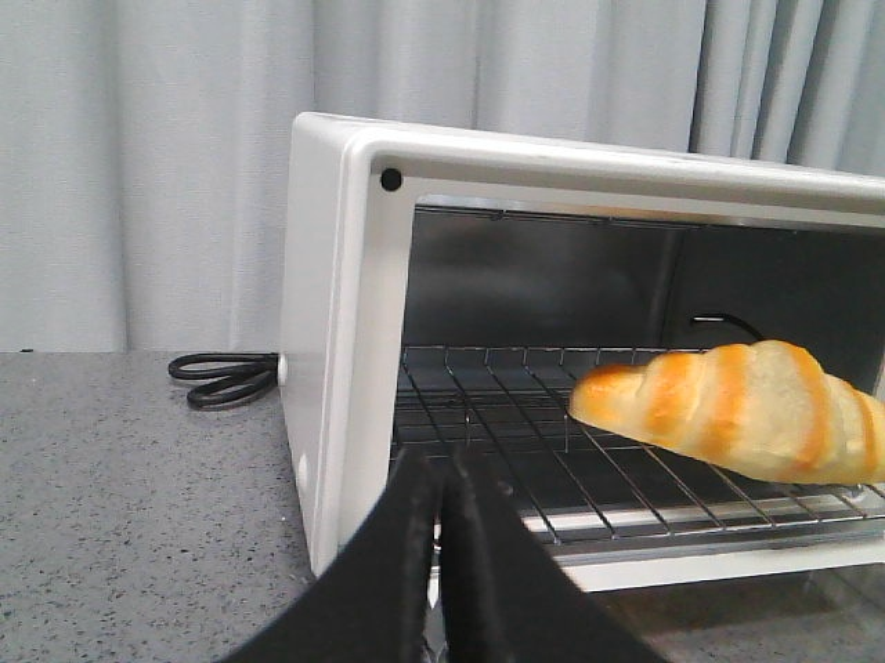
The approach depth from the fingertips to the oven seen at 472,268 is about 38.7 cm.
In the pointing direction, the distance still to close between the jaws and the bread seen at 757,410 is 15.3 cm.
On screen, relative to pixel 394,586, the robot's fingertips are higher.
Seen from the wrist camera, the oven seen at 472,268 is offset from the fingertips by 2.7 cm to the right.
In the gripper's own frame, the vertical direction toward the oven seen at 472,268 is down.
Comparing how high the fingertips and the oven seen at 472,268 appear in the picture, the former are lower.
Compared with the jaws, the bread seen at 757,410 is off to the right.
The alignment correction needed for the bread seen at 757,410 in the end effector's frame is 13.3 cm to the right and 7.0 cm down.
